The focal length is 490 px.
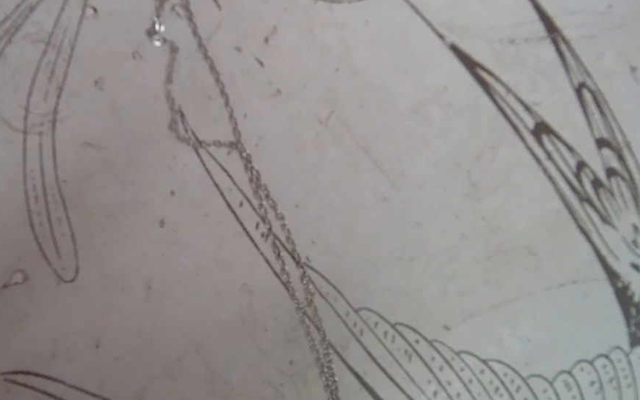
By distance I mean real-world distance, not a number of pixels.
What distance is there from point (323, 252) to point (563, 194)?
0.183 feet

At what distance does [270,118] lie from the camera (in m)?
0.107

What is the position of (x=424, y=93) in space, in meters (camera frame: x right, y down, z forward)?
(0.023, -0.022, 0.113)

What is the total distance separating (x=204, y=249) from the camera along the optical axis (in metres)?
0.101

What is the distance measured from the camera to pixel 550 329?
0.108 m

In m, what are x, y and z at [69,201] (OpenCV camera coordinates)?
(-0.052, 0.001, 0.099)

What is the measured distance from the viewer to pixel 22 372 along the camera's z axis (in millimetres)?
92

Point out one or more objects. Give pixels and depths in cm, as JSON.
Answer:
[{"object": "table", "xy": [489, 205], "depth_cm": 11.1}]

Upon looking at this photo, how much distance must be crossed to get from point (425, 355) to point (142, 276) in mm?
61

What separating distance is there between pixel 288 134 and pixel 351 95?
0.016 m

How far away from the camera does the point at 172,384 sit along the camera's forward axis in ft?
0.315

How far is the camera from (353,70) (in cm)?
11.1

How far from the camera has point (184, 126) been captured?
4.11 inches

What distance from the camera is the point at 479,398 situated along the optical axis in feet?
0.341

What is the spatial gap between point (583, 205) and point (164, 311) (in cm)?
9.5
